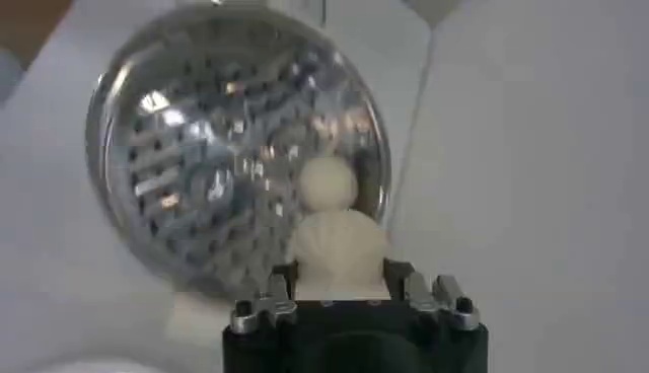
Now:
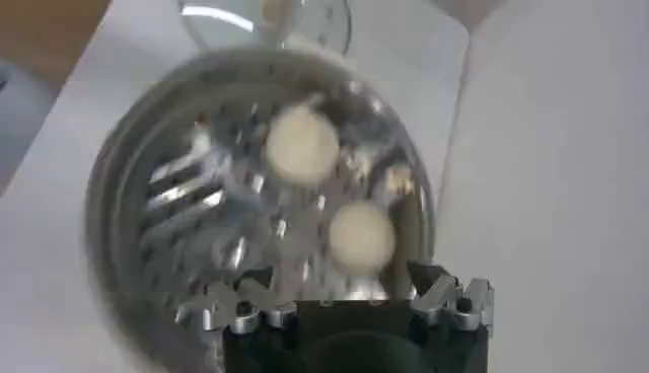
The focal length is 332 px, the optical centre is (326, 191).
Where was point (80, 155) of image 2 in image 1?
[63, 106]
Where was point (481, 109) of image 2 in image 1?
[439, 96]
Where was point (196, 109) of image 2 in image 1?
[183, 59]
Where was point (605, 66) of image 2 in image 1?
[537, 56]
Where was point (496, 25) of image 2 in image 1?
[454, 23]
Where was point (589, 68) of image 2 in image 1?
[526, 58]
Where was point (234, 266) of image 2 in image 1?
[214, 200]
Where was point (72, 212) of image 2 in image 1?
[53, 158]
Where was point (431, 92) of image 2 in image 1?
[396, 79]
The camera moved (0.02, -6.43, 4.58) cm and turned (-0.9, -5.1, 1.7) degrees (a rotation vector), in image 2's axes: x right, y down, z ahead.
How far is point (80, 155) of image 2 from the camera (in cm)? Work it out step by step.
Match in image 1: (63, 106)
Lens distortion: small
Corrected for the turn = (63, 106) rotated by (0.9, 5.1, -1.7) degrees = (105, 113)
Disparity in y = 113 - 155 = -42 px
Pixels from centre = 113 - 191 = -78 px
Depth = (focal length * move down - pixels from centre * move ahead) / disparity = (332 * (-6.43) - (-78) * 4.58) / (-42) = (-2134.76 - (-357.24)) / (-42) = -1777.52 / (-42) = 42.3 cm
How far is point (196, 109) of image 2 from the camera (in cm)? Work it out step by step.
Match in image 1: (183, 59)
Lens distortion: small
Corrected for the turn = (183, 59) rotated by (0.9, 5.1, -1.7) degrees = (212, 61)
Disparity in y = 61 - 109 = -48 px
Pixels from centre = 61 - 191 = -130 px
Depth = (focal length * move down - pixels from centre * move ahead) / disparity = (332 * (-6.43) - (-130) * 4.58) / (-48) = (-2134.76 - (-595.4)) / (-48) = -1539.36 / (-48) = 32.1 cm
